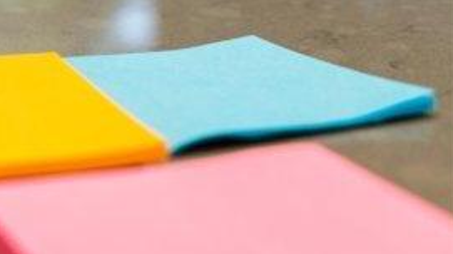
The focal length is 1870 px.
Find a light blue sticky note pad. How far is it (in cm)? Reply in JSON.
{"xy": [246, 91], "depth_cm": 46.7}
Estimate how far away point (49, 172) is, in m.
0.414
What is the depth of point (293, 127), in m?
0.439
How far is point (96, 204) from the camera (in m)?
0.392
